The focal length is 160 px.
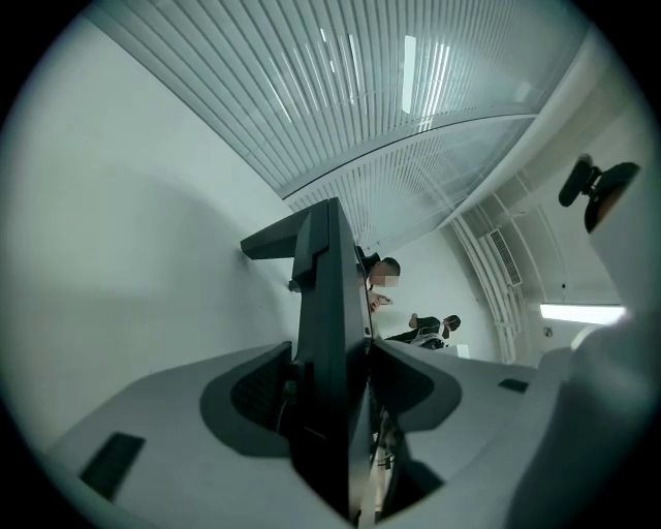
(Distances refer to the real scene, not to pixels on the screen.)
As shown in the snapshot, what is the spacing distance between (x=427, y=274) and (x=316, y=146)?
2510 millimetres

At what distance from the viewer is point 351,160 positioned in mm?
392

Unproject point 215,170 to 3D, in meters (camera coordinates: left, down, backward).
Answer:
(0.162, -0.133, -0.172)

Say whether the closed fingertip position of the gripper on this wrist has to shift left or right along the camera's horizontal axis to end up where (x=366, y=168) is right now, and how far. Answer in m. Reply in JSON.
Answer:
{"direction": "right", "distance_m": 0.118}

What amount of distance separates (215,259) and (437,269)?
9.155ft

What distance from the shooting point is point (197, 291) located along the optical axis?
0.102 metres

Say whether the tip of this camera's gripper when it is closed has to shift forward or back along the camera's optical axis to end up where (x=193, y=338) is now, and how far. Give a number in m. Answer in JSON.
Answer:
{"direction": "back", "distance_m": 0.026}

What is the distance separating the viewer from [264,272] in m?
0.197

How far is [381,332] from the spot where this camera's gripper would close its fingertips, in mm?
2453

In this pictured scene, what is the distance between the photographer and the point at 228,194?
0.608 feet

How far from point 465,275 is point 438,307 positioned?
0.738 meters

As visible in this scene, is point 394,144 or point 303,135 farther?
point 394,144

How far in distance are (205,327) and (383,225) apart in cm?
118.5

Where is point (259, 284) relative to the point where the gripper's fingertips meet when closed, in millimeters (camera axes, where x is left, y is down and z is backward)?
(91, -30, -66)

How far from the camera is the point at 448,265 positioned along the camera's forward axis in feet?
7.221

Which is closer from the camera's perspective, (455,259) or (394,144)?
(394,144)

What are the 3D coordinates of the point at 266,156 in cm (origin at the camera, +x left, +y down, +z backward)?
(14.9, -25.7, -31.2)

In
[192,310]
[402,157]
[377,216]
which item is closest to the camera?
[192,310]

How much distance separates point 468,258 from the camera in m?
2.149

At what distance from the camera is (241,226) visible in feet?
0.612

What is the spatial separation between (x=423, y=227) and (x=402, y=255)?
2.022 feet

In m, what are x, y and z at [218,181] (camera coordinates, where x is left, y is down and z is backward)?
(0.153, -0.115, -0.173)

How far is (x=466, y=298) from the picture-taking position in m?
2.071

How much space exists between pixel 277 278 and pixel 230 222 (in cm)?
9.8

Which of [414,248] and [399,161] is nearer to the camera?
[399,161]

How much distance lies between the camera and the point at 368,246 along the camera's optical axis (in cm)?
145.5

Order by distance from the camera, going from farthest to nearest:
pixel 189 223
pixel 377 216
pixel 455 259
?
pixel 455 259, pixel 377 216, pixel 189 223
